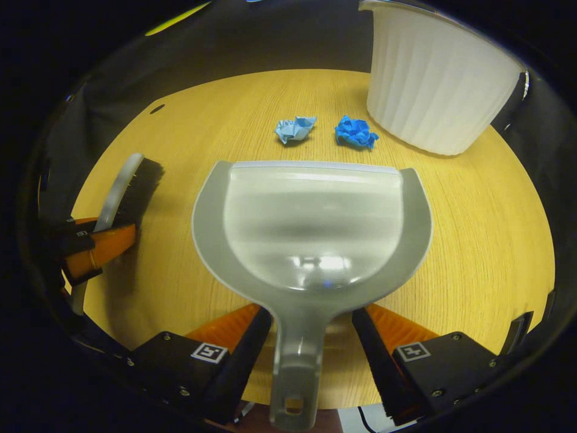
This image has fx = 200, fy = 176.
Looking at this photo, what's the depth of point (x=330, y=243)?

Around 15.8 cm.

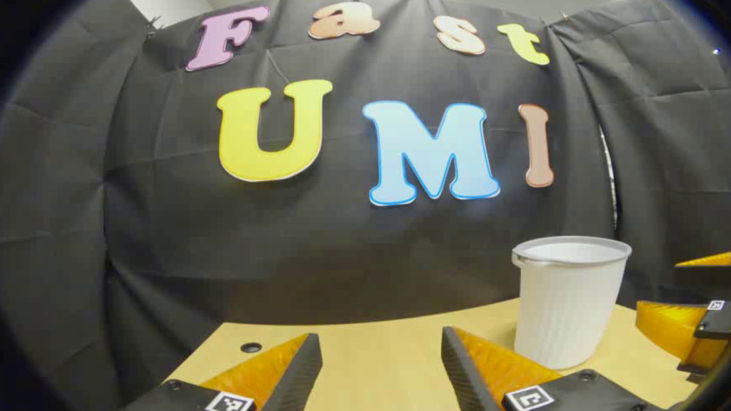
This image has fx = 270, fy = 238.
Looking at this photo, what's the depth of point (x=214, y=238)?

Around 52.3 cm.

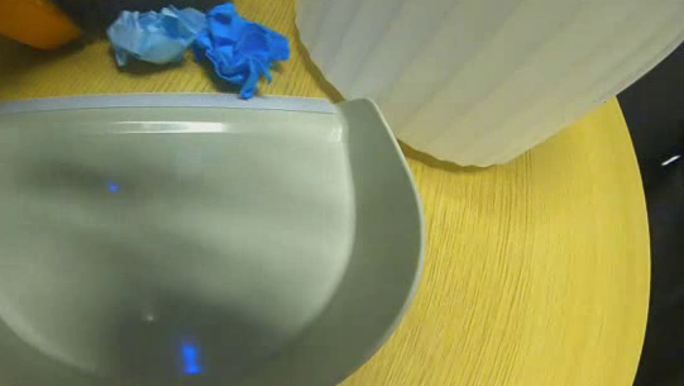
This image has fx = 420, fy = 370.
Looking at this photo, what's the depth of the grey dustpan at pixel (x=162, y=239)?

Around 15.3 cm.

